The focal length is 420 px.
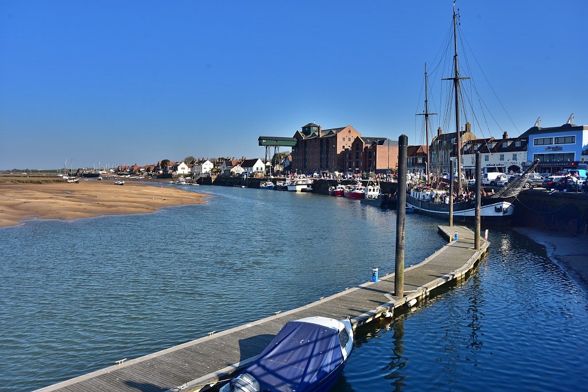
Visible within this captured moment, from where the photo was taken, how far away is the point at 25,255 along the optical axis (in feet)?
111

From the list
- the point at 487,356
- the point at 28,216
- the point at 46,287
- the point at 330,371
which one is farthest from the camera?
the point at 28,216

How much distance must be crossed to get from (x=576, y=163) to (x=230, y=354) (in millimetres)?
84666

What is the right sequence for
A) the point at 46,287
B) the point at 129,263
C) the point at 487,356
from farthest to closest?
the point at 129,263 → the point at 46,287 → the point at 487,356

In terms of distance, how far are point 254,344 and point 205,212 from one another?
2331 inches

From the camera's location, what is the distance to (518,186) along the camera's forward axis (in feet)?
176

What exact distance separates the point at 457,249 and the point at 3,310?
3122 centimetres

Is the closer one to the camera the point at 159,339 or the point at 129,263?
the point at 159,339

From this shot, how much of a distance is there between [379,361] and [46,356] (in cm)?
1331

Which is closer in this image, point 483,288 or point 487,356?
point 487,356

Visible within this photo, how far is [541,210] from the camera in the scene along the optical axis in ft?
172

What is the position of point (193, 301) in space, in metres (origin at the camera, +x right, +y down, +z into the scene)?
(-5.61, 5.89, 23.39)

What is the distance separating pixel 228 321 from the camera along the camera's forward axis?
20281mm

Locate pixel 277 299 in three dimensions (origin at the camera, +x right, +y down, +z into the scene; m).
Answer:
(-0.93, 5.88, 23.61)

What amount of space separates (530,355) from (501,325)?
3.21 meters

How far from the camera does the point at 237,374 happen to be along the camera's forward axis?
45.9ft

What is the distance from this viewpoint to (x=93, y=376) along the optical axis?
13.5 m

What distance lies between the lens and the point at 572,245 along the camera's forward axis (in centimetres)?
3934

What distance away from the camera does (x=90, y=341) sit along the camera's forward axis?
18.0 m

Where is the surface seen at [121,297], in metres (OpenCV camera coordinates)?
(-9.84, 5.76, 23.81)

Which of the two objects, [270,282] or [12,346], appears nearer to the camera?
[12,346]

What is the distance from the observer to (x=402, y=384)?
14891 mm

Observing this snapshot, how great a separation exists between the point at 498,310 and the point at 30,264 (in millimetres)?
31454
